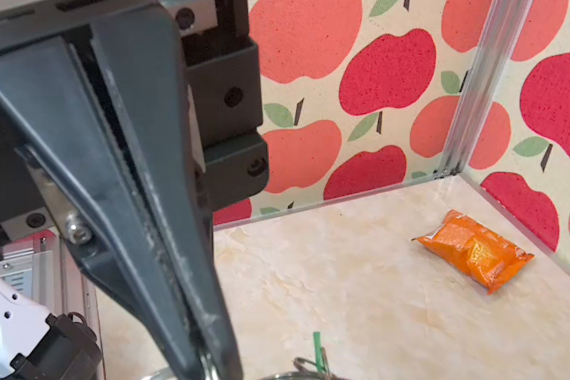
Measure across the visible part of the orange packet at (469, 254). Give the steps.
True size ≈ 7.8 cm
Edges: (459, 269), (488, 229)
Size in the image = sqrt((488 - 459)^2 + (269 - 229)^2) = 49 px
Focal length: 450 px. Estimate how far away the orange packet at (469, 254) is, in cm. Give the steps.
Distance = focal length * true size / size in the image = 450 * 7.8 / 49 = 71.6 cm
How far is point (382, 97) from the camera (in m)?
0.783
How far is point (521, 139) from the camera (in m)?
0.779
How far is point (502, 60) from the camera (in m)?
0.776
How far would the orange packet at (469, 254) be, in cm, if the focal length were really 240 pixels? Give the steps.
Distance = focal length * true size / size in the image = 240 * 7.8 / 49 = 38.2 cm
